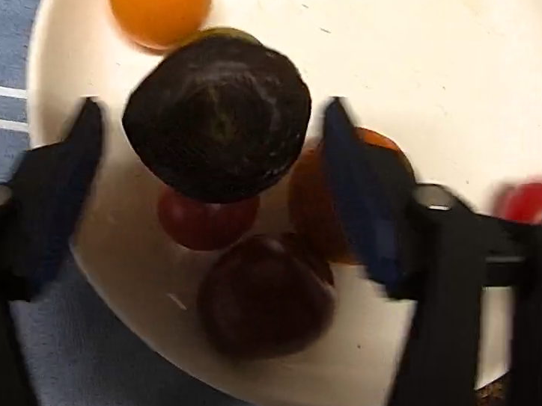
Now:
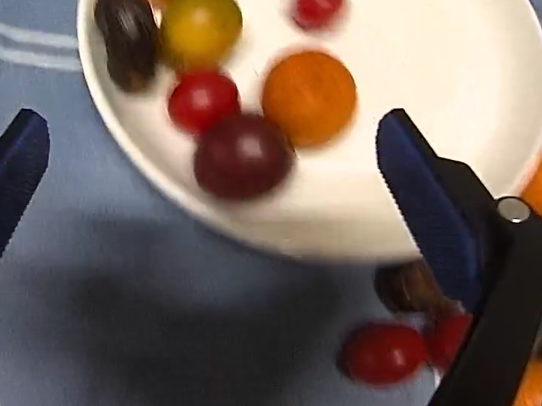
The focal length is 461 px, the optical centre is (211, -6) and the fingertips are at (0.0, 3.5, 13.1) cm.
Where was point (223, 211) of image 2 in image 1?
[226, 365]
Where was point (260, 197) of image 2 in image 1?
[285, 349]
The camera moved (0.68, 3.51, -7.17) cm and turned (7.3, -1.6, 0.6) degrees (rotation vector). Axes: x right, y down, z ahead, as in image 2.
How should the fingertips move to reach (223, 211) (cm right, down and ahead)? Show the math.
Match in image 1: (226, 365)
Lens distortion: too large to triangulate
Estimated depth ≈ 15.3 cm
Right of the camera ≈ 0.4 cm
Down from the camera ≈ 7.8 cm
From the fingertips = (right, down, depth) − fingertips = (0.4, 7.8, 15.3) − (0.0, 3.5, 13.1) = (0.4, 4.3, 2.2) cm
Is that point where the fingertips would close? no
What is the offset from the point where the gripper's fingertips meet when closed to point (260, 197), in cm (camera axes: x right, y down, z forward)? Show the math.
Match in image 1: (285, 349)
Lens distortion: too large to triangulate
Estimated depth ≈ 16.0 cm
Right of the camera ≈ 1.8 cm
Down from the camera ≈ 7.6 cm
From the fingertips = (right, down, depth) − fingertips = (1.8, 7.6, 16.0) − (0.0, 3.5, 13.1) = (1.8, 4.1, 2.9) cm
Is that point where the fingertips would close? no
